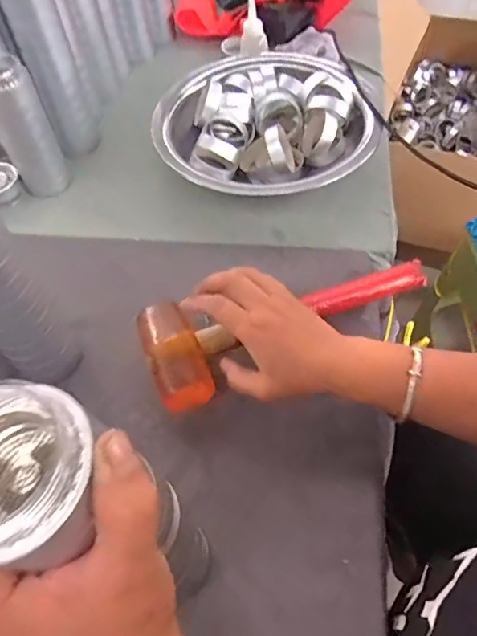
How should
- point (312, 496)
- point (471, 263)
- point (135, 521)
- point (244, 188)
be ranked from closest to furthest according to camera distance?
point (135, 521)
point (312, 496)
point (244, 188)
point (471, 263)

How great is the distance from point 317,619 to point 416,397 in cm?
19.8

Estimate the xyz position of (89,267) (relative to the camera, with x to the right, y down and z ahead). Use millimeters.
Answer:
(-183, -63, 612)

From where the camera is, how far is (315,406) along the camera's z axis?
0.487m

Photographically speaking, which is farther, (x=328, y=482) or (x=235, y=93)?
(x=235, y=93)

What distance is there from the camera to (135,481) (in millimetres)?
187

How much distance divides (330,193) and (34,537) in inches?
21.98

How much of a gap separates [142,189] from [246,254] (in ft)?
0.945

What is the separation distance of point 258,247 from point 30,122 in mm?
318

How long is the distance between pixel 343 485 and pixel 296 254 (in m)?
0.280

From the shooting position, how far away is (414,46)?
1.311 m

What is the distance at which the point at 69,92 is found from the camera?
0.672 metres

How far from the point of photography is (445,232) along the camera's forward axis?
1058mm

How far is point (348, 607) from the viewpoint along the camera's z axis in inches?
15.58

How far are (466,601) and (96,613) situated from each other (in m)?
0.208

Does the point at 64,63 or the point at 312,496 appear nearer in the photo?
the point at 312,496

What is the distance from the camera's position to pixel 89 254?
0.619 meters

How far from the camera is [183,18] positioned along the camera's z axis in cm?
84.8

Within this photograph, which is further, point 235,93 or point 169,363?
point 235,93

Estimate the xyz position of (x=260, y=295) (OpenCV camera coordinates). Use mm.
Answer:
(21, -21, 449)

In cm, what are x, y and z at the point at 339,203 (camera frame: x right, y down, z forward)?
(13.2, -14.9, 63.7)

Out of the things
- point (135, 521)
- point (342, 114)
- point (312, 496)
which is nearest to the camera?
point (135, 521)

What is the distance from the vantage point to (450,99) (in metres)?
1.410
